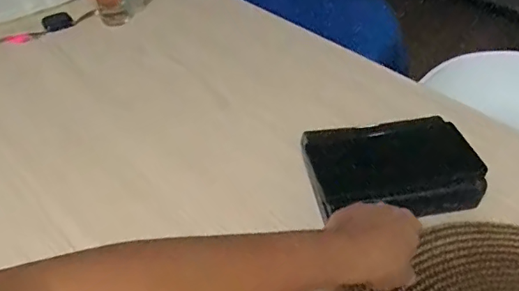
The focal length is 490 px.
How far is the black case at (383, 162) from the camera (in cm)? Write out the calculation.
Opposite edges: (310, 184), (485, 163)
Real size ≈ 17.7 cm
Size in pixels = √((485 - 310)² + (184 - 163)²) = 176 px
Distance from the camera = focal length × real size / size in pixels = 490 × 17.7 / 176 = 49.3 cm
